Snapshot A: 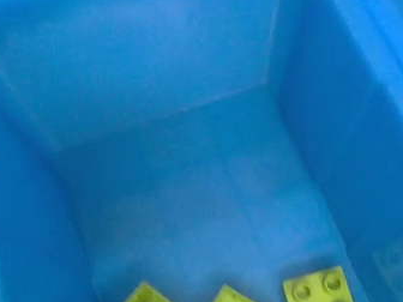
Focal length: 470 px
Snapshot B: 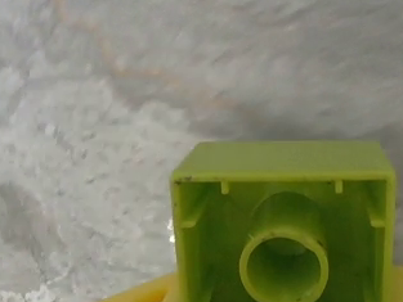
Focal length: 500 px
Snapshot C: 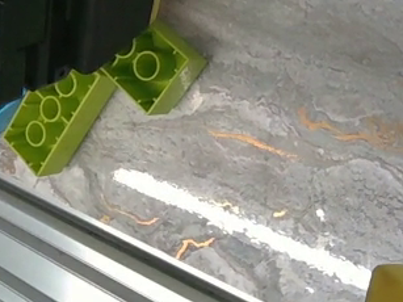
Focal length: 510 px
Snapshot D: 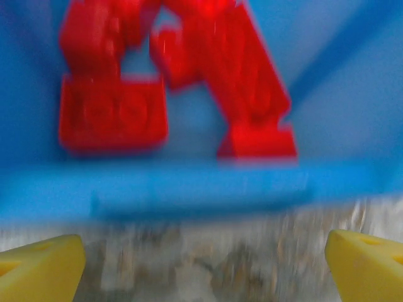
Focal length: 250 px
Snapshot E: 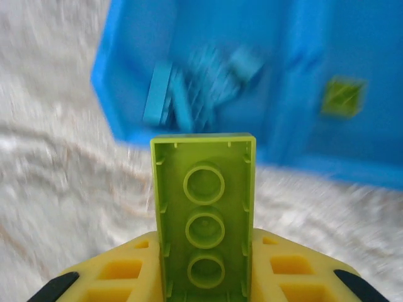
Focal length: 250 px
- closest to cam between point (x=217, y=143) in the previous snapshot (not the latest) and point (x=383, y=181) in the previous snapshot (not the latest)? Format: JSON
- {"result": "point (x=383, y=181) in the previous snapshot (not the latest)"}
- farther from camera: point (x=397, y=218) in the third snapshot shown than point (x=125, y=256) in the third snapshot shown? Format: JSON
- {"result": false}
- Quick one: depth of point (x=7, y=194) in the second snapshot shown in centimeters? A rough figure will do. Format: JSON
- {"result_cm": 13}
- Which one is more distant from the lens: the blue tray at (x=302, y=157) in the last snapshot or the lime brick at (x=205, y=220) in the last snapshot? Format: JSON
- {"result": "blue tray"}
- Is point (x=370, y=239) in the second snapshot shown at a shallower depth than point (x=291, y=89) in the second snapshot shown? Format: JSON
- {"result": true}
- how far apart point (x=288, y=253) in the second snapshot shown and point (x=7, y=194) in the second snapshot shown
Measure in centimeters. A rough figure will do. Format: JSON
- {"result_cm": 7}
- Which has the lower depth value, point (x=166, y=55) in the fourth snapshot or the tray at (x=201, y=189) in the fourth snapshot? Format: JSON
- {"result": "tray at (x=201, y=189) in the fourth snapshot"}
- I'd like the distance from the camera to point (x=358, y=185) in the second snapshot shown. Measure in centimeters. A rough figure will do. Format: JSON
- {"result_cm": 8}
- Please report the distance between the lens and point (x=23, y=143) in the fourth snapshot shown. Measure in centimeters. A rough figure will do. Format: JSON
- {"result_cm": 8}
